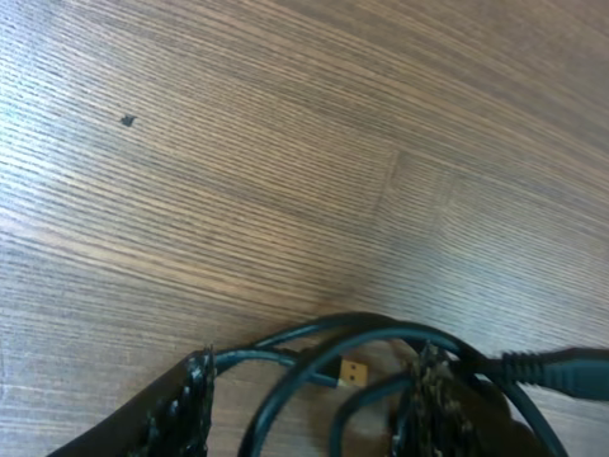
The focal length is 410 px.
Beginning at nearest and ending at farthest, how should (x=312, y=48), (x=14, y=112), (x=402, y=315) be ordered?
(x=14, y=112) < (x=312, y=48) < (x=402, y=315)

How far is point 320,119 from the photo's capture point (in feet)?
0.663

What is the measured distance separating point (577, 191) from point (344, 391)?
0.189m

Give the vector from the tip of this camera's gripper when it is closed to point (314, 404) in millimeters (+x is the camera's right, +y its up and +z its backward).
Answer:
(3, -56, -116)

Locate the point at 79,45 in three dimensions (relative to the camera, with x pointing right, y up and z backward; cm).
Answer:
(-9.3, 7.6, -17.3)

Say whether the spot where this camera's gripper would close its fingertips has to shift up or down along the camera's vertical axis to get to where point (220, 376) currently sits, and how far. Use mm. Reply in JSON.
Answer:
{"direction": "down", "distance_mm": 37}

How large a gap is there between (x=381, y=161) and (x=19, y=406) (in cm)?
19.8

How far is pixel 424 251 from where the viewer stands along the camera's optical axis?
22.3cm

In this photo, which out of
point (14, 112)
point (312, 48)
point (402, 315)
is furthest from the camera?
point (402, 315)

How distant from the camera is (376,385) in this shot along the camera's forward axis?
21.4cm

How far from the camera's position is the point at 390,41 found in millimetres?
209

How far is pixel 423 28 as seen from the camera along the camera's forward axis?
0.214m

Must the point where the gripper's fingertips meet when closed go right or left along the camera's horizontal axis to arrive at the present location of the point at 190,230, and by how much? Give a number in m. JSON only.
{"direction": "left", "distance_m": 0.054}

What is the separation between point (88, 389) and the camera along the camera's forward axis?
0.600ft

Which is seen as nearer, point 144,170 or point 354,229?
point 144,170

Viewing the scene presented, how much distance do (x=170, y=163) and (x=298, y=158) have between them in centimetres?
5.9

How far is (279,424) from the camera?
0.208 metres

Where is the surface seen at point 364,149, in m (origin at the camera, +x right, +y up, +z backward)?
(0.031, 0.040, -0.209)

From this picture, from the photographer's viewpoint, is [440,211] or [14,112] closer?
[14,112]

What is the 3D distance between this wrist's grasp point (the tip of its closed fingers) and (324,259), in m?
0.115

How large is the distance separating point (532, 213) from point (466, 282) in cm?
6.0

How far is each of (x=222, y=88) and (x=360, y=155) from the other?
7.4 cm

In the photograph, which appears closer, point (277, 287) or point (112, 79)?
point (112, 79)

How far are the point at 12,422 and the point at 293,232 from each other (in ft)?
0.475

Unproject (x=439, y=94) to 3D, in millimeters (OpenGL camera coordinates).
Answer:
(73, 72, -219)

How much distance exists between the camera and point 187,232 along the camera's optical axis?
189 millimetres

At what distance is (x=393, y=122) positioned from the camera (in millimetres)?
213
